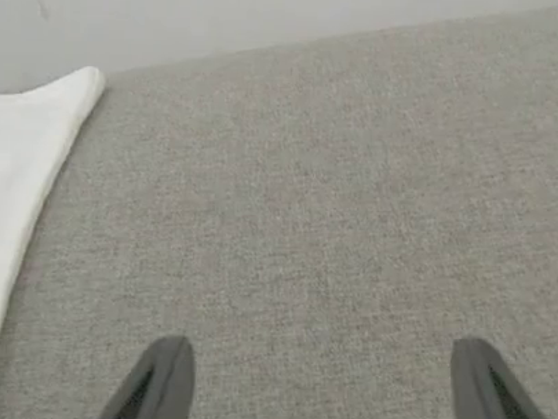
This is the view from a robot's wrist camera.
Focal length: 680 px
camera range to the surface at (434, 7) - 51.0 cm
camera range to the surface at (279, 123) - 27.5 cm
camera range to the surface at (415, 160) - 23.8 cm
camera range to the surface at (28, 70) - 54.2 cm
